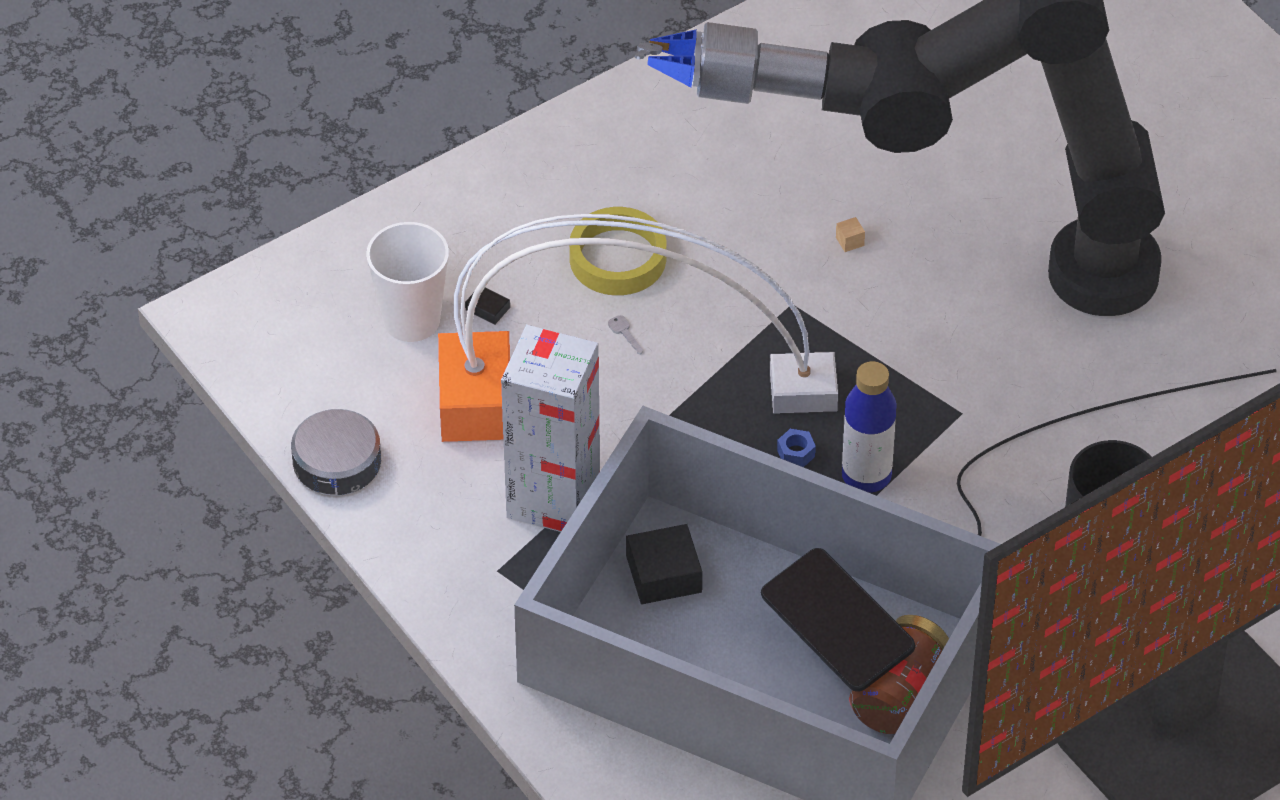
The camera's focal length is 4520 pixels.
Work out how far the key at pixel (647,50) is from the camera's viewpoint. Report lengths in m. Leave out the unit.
4.19

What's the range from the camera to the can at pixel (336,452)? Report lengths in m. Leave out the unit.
4.31

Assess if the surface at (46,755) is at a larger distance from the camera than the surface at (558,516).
Yep

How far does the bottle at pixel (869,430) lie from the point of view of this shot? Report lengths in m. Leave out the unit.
4.25

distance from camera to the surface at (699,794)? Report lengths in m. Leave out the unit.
4.10

